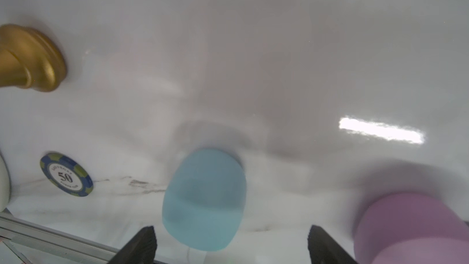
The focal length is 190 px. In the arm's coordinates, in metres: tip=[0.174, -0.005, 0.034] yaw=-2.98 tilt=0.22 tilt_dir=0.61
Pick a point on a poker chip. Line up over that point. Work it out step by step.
Poker chip: pixel (62, 171)
Spot straight below the gripper: (241, 192)
Error right in the picture ≈ -0.134 m
Error up in the picture ≈ -0.009 m (measured parallel to the ground, though from here the point appears above the landing spot)
Picture right, in the arm's axes = (cos(yaw), sin(yaw)) = (cos(-2.98), sin(-2.98)) = (-0.987, -0.161)
Picture up, in the arm's axes = (-sin(yaw), cos(yaw)) = (0.161, -0.987)
Move = error right * picture right + error up * picture up = -0.134 * (-0.987, -0.161) + (-0.009) * (0.161, -0.987) = (0.131, 0.030) m
Target = tip + move = (0.174, -0.005) + (0.131, 0.030) = (0.305, 0.025) m
Length of the move = sqrt(0.131^2 + 0.030^2) = 0.134 m
Lined up before moving (within 0.02 m)? 0.134 >= 0.02, so no
